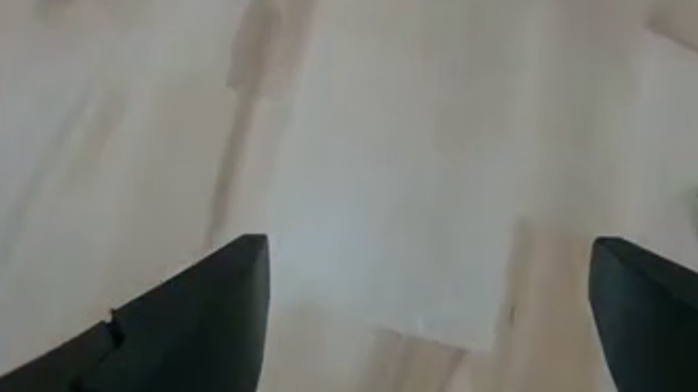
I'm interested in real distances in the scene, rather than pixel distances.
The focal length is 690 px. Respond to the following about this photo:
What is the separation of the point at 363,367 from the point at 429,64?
0.109 meters

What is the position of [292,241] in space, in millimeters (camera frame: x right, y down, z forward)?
(-18, 14, 226)

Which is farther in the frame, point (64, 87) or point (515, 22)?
point (515, 22)

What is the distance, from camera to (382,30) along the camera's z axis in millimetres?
245

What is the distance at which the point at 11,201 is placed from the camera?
208 mm

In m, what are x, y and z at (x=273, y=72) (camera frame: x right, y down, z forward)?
(-0.026, -0.043, 0.233)

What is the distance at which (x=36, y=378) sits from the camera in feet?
0.211

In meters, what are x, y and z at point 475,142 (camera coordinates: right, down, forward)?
(0.046, -0.020, 0.247)

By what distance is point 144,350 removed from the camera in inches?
2.72

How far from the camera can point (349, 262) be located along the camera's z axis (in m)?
0.229

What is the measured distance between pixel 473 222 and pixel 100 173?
0.125 m

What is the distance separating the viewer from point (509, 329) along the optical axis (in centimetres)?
23.8

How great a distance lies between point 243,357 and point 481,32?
0.193 meters

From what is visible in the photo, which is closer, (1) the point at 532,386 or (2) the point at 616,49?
(1) the point at 532,386

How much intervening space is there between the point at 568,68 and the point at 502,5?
0.036 m

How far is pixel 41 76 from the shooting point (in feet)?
0.707

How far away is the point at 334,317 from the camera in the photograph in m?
0.225

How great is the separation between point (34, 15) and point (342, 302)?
0.136 meters

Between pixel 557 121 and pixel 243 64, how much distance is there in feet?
0.391

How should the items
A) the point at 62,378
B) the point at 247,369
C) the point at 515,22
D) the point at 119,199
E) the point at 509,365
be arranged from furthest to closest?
the point at 515,22, the point at 509,365, the point at 119,199, the point at 247,369, the point at 62,378

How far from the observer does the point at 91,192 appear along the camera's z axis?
21.4 centimetres

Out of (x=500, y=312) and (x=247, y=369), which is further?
(x=500, y=312)

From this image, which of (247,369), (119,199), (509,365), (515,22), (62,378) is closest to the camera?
(62,378)
